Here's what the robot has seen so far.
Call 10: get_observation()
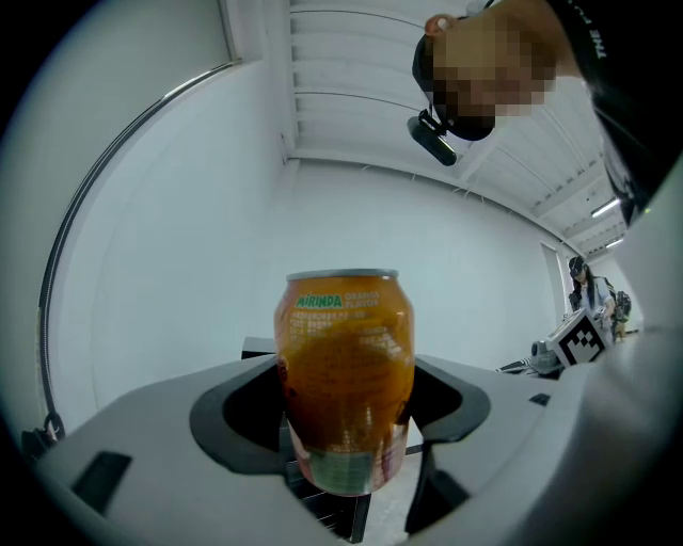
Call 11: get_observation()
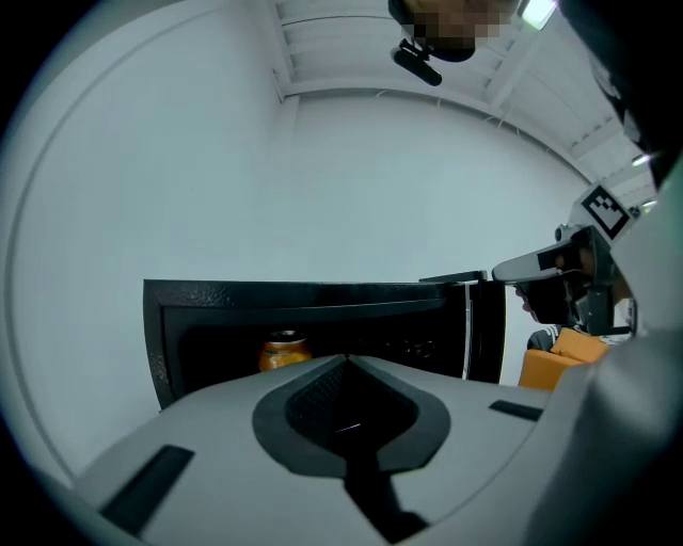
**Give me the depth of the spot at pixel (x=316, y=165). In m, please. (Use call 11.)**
About 0.94 metres.

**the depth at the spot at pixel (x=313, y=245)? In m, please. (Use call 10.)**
About 1.30 metres.

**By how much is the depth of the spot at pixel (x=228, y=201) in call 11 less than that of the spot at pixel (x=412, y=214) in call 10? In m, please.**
0.88 metres.

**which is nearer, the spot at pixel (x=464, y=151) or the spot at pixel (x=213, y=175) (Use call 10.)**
The spot at pixel (x=213, y=175).

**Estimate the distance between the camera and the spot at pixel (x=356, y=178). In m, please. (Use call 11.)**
About 0.94 metres.

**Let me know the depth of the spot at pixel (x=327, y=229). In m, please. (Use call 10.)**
About 1.36 metres.

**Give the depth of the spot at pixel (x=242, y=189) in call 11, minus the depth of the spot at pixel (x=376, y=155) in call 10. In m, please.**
-0.76 metres.

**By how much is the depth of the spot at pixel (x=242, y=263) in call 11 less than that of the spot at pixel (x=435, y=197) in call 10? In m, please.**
0.87 metres.

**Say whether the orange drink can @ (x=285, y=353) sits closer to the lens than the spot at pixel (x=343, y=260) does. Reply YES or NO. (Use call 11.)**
YES.

